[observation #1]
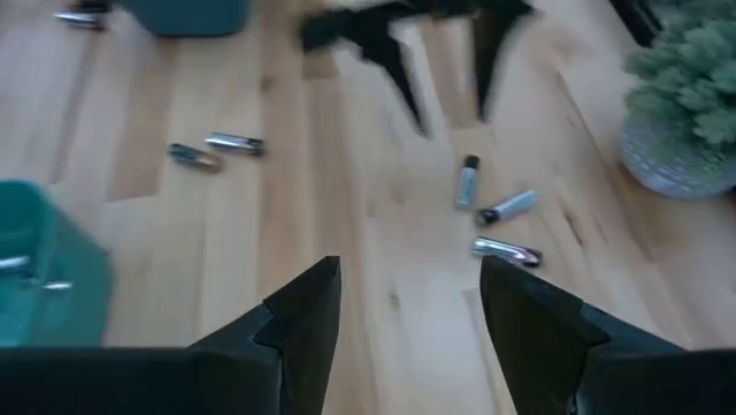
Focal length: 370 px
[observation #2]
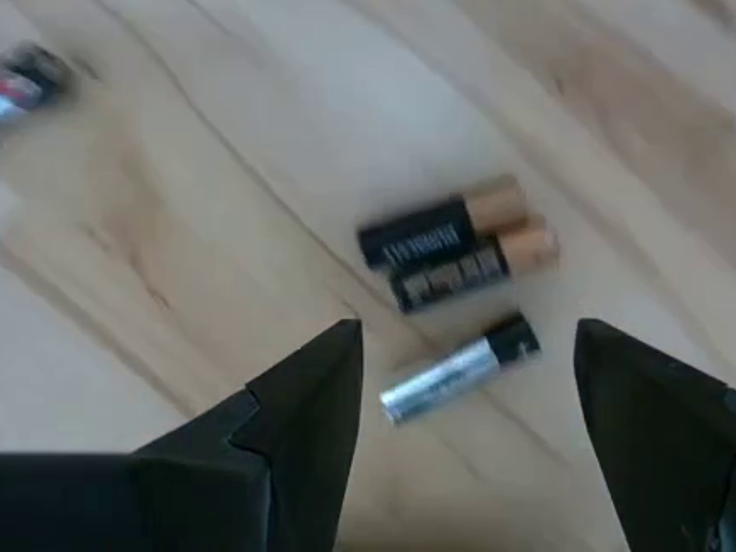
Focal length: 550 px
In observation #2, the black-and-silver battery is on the right.
